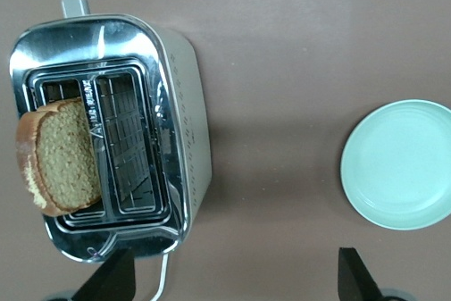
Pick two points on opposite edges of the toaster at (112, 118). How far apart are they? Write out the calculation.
Actual size ≈ 24.3 cm
Edges: (94, 15), (137, 257)
Apparent size = sqrt((137 - 94)^2 + (257 - 15)^2) = 246 px
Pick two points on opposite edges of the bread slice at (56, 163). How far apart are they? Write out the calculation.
Actual size ≈ 10.2 cm
Edges: (45, 106), (66, 214)
Apparent size = sqrt((66 - 45)^2 + (214 - 106)^2) = 110 px
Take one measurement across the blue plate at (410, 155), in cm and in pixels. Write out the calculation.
Actual size ≈ 19.9 cm
Edges: (409, 100), (409, 229)
Apparent size = 229 - 100 = 129 px
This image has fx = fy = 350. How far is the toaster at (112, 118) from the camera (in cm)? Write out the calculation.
Depth = focal length * actual size / apparent size = 350 * 24.3 / 246 = 34.6 cm
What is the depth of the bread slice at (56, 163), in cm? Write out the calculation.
Depth = focal length * actual size / apparent size = 350 * 10.2 / 110 = 32.5 cm
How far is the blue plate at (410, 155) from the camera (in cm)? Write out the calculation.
Depth = focal length * actual size / apparent size = 350 * 19.9 / 129 = 54.0 cm
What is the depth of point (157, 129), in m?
0.34
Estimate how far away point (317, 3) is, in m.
0.48
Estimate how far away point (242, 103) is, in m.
0.51
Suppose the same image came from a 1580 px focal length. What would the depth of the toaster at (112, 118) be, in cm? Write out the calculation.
Depth = focal length * actual size / apparent size = 1580 * 24.3 / 246 = 156.1 cm
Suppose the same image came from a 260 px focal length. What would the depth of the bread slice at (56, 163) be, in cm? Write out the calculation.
Depth = focal length * actual size / apparent size = 260 * 10.2 / 110 = 24.1 cm
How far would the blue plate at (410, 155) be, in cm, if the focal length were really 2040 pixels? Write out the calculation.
Depth = focal length * actual size / apparent size = 2040 * 19.9 / 129 = 314.7 cm
